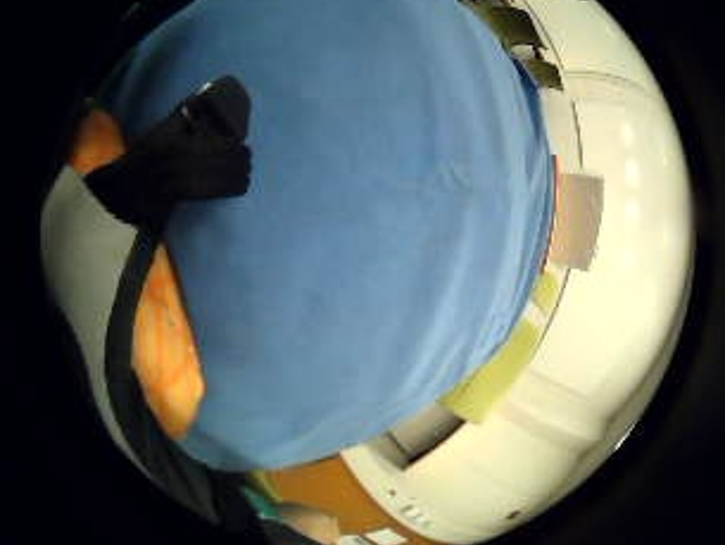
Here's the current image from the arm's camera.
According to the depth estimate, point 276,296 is 68 millimetres from the camera.
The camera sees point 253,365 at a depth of 74 millimetres.
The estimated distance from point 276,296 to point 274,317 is 10 millimetres.
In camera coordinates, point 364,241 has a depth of 78 millimetres.
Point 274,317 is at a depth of 71 millimetres.
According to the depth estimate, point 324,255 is 72 millimetres from the camera.
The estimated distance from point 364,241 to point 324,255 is 19 millimetres.
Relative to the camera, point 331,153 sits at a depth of 57 millimetres.
